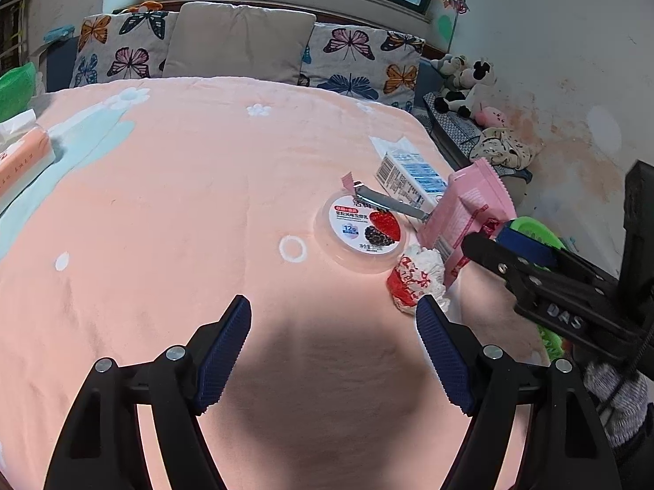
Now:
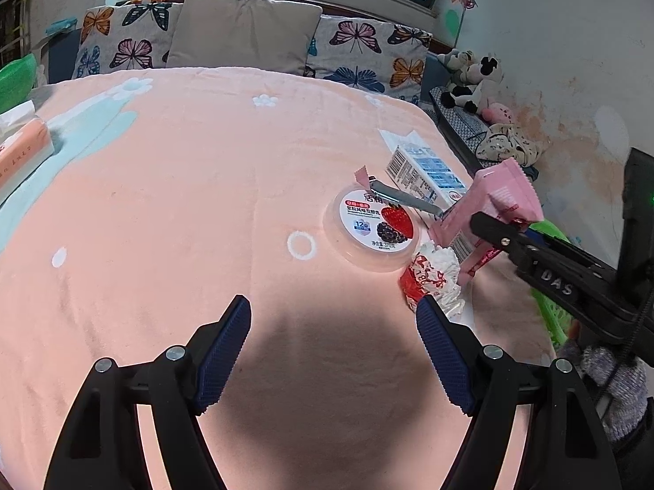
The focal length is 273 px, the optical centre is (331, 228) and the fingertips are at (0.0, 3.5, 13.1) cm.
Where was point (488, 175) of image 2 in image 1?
[460, 177]
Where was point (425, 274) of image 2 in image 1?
[410, 275]
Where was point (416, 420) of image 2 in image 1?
[414, 419]
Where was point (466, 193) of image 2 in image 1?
[443, 196]
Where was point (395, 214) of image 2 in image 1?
[382, 218]
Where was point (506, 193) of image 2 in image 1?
[477, 193]
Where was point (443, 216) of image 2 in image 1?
[426, 219]
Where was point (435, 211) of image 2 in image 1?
[419, 215]
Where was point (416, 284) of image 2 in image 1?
[402, 285]
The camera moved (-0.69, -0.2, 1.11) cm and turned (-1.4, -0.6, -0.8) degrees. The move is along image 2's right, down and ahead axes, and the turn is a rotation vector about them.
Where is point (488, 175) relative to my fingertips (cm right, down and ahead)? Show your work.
Same point in image 1: (460, 177)
Lens distortion: too large to triangulate
Depth by eye ≈ 18.3 cm
Right of the camera ≈ 12.2 cm
Down from the camera ≈ -4.1 cm
From the fingertips = (right, down, depth) − fingertips = (12.2, -4.1, 18.3) − (0.0, 3.5, 13.1) = (12.2, -7.6, 5.2) cm
Would closing now pinch that exact spot? no
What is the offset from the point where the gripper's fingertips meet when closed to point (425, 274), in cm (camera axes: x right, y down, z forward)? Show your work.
Same point in image 1: (410, 275)
Lens distortion: too large to triangulate
Depth by eye ≈ 19.0 cm
Right of the camera ≈ 7.0 cm
Down from the camera ≈ 3.4 cm
From the fingertips = (right, down, depth) − fingertips = (7.0, 3.4, 19.0) − (0.0, 3.5, 13.1) = (7.0, -0.1, 5.9) cm
Would closing now pinch that exact spot? no
